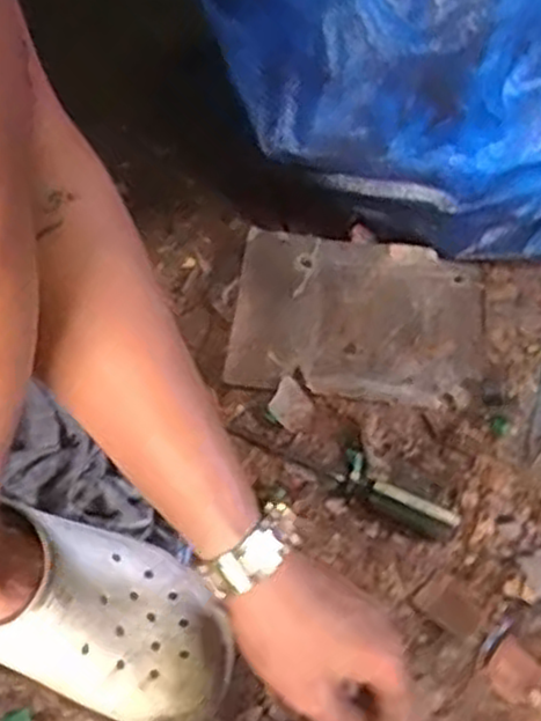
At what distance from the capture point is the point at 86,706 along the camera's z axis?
0.55m

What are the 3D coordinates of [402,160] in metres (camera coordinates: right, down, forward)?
(0.103, -0.158, 0.662)

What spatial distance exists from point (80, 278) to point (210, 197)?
424 mm

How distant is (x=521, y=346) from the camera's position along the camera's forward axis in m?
0.72

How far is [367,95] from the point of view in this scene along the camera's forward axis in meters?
0.64

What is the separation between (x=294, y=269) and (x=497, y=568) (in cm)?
30.7

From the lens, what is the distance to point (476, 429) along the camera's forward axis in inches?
26.53

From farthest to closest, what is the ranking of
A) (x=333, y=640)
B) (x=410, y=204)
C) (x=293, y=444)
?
(x=410, y=204)
(x=293, y=444)
(x=333, y=640)

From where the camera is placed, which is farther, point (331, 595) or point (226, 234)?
point (226, 234)

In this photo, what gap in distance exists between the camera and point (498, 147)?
2.202 ft

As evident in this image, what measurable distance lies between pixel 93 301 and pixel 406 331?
374 millimetres

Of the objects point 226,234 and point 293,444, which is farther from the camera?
point 226,234

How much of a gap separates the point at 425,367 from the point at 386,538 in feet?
0.51

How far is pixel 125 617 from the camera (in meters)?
0.55

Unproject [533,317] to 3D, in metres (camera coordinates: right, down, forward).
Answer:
(0.224, -0.037, 0.729)

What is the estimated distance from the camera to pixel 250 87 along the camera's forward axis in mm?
669

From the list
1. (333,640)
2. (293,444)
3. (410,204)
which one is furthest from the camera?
(410,204)

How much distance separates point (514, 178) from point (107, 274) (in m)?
0.42

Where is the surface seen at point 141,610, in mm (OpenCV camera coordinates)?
(-85, 163, 553)

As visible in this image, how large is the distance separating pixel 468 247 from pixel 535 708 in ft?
1.28

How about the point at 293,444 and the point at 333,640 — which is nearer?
the point at 333,640

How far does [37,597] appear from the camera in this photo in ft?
1.66

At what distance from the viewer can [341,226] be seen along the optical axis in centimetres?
81.4
